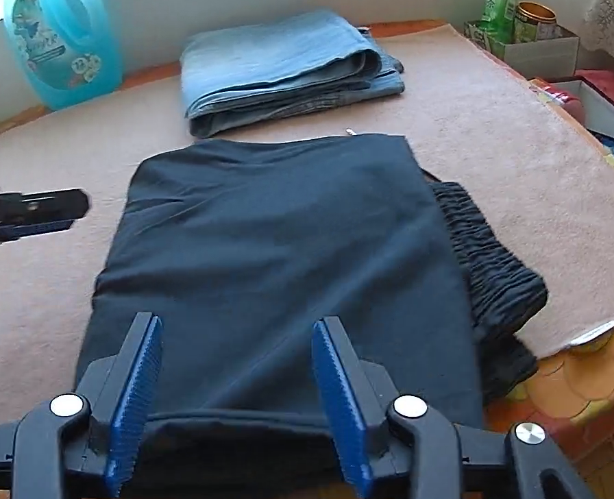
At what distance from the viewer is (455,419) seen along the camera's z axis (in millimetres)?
161

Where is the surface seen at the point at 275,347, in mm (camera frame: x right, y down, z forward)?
(-16, 52, 218)

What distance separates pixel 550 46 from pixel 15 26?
34.22 inches

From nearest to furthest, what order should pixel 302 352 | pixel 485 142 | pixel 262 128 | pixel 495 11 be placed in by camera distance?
pixel 302 352 < pixel 485 142 < pixel 262 128 < pixel 495 11

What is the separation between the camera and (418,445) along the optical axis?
0.07 metres

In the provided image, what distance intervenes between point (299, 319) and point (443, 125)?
28.4 centimetres

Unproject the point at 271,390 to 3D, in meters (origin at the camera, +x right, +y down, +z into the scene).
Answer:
(-0.016, 0.070, 0.201)

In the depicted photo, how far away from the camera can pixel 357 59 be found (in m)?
0.43

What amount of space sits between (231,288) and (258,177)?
0.11m

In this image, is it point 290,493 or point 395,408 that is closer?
point 395,408

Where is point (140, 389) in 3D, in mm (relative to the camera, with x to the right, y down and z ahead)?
(-36, 33, 87)

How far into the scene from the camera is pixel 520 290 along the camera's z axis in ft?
0.69

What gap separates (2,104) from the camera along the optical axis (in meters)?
0.59

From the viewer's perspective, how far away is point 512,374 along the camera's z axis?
203 mm

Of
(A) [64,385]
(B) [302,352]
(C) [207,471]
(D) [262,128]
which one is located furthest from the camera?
(D) [262,128]

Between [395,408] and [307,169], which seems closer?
[395,408]

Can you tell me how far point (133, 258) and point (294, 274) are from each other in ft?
0.38

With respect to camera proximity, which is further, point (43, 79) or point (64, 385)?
point (43, 79)

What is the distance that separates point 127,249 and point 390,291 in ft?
0.60

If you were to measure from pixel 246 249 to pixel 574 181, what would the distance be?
0.31 metres

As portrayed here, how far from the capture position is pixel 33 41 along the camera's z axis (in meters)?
0.48

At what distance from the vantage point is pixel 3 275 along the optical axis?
32.0 centimetres

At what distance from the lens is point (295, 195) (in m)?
0.28
